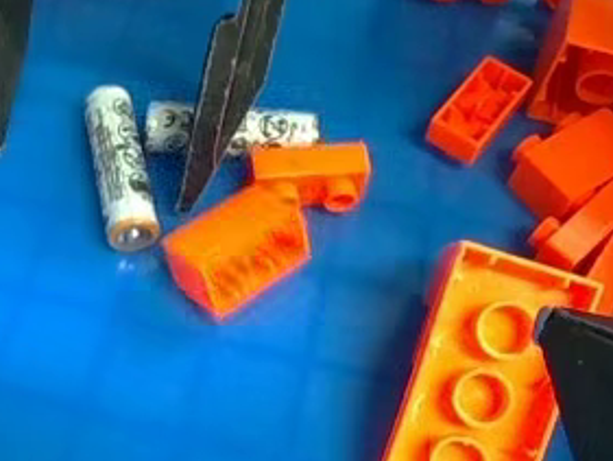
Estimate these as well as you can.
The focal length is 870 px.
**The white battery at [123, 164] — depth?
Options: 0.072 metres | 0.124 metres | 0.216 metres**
0.216 metres

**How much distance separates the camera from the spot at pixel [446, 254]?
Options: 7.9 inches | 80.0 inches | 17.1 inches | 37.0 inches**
7.9 inches

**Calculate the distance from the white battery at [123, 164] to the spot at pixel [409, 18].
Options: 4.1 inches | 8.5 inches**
4.1 inches

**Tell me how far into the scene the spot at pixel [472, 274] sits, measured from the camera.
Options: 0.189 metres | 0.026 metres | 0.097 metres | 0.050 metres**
0.189 metres

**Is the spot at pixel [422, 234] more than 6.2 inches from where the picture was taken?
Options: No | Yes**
Yes

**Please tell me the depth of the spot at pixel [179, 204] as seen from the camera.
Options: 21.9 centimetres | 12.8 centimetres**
21.9 centimetres

